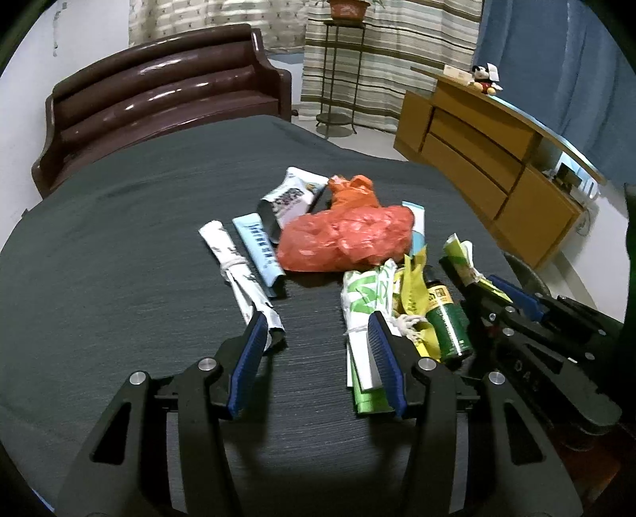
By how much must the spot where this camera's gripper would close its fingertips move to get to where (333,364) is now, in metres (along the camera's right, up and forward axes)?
(0.008, -0.025, -0.003)

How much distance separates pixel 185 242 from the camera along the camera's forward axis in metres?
0.178

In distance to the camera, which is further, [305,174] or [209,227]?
[305,174]

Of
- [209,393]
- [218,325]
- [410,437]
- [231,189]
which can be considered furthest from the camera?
[231,189]

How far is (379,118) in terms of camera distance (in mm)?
1769

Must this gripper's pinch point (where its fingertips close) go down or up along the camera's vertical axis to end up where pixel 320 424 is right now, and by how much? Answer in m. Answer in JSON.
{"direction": "down", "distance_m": 0.051}

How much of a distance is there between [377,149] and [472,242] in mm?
1623

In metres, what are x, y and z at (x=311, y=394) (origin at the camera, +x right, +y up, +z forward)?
(-0.004, -0.072, 0.115)

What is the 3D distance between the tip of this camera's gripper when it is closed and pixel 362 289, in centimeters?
3.0

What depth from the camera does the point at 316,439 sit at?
9.9cm

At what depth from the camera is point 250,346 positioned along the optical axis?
0.291 feet

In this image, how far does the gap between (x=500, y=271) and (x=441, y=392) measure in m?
0.175

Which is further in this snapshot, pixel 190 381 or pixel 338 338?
pixel 338 338

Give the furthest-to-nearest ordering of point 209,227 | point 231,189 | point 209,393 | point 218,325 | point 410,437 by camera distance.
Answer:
point 231,189
point 209,227
point 218,325
point 410,437
point 209,393

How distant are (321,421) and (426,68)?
2.082m

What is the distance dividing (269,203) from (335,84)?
196.6 centimetres

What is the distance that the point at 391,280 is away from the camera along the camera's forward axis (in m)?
0.136

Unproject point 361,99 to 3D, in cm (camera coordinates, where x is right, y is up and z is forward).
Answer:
(33.7, 126.9, 166.0)

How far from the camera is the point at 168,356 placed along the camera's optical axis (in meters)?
0.119

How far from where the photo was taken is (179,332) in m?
0.130

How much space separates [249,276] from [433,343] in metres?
0.114

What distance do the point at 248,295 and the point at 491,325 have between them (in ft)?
0.468

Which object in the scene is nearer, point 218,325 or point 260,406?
point 260,406

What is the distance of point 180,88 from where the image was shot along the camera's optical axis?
1.254 meters

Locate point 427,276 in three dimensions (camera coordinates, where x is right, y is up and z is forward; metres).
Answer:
(0.070, -0.012, 0.148)

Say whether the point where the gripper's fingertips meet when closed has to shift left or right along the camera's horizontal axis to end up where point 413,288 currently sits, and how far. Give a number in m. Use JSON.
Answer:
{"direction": "right", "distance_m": 0.056}

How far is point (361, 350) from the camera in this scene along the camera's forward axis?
11.5 cm
